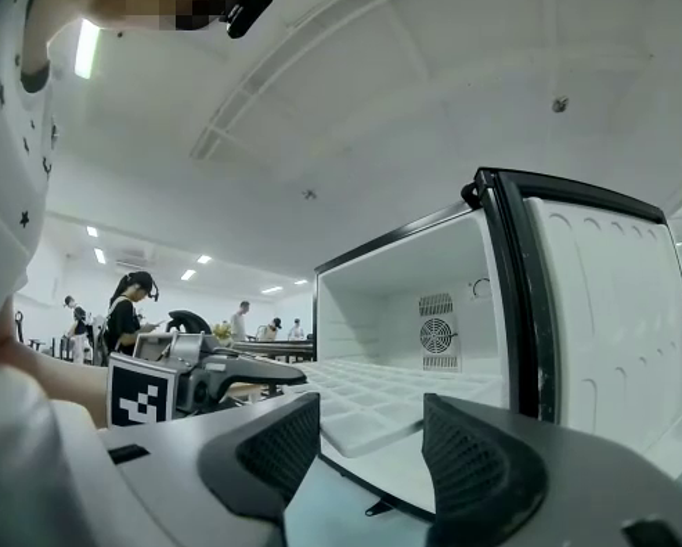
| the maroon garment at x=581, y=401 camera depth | not in view |
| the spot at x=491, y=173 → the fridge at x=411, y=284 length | 34 centimeters |
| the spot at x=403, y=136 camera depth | 197 centimeters |
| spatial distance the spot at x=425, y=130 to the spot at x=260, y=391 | 277 centimeters |
